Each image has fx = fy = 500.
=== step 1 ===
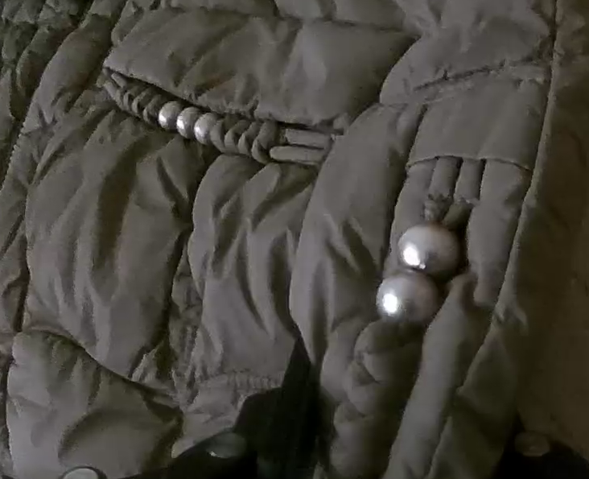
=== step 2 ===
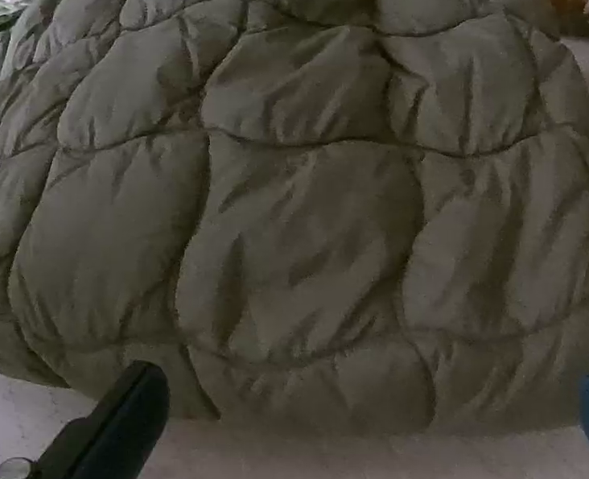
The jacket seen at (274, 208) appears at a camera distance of 8.3 inches.
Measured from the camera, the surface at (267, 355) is 7.9 inches away.
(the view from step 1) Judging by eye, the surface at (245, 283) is 5.7 inches from the camera.
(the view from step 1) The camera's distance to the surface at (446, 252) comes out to 3.6 inches.
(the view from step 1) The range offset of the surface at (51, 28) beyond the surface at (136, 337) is 4.1 inches.
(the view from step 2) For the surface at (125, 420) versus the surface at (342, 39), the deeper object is the surface at (342, 39).
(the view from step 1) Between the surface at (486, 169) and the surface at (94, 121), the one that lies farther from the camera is the surface at (94, 121).
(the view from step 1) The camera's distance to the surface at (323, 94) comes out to 5.9 inches.
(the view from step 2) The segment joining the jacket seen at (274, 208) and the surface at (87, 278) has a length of 3.7 inches.
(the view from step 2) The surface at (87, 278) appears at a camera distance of 8.5 inches.
